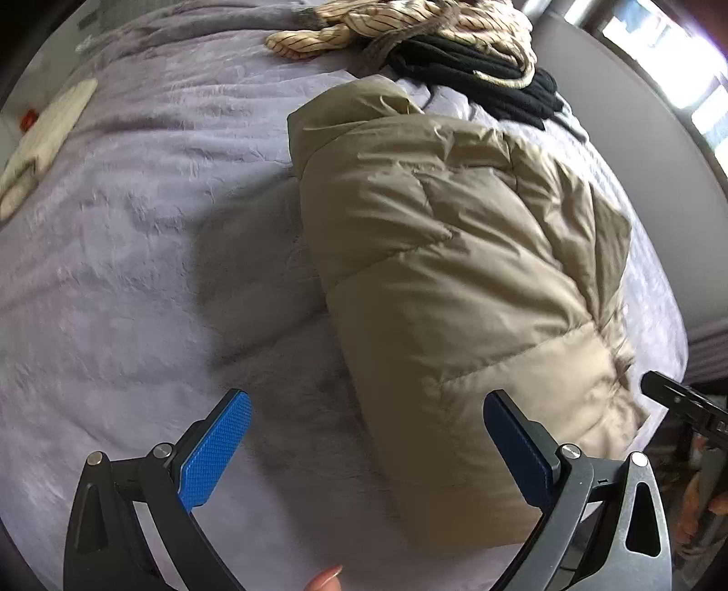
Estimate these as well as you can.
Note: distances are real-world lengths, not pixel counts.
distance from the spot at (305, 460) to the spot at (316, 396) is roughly 0.055 m
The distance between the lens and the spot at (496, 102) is 0.405 m.
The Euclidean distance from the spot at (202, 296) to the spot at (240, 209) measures 0.095 m.
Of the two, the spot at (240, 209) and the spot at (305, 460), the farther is the spot at (240, 209).
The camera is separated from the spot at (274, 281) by 0.228 m.
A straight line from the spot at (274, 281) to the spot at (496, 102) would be 0.547 m long.
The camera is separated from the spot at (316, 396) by 0.219 m.
